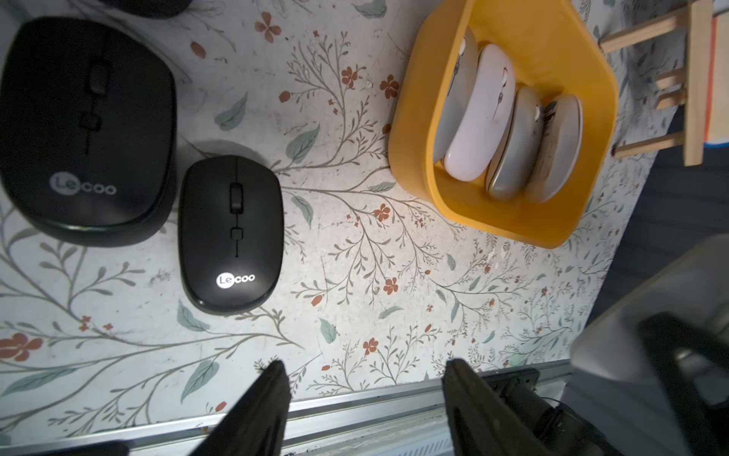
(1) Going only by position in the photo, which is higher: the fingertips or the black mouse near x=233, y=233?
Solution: The black mouse near x=233, y=233.
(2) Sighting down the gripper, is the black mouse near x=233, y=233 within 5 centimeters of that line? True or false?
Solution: False.
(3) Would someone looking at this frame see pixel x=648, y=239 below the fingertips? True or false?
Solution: False.
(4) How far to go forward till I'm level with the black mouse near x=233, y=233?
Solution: 6.6 centimeters.
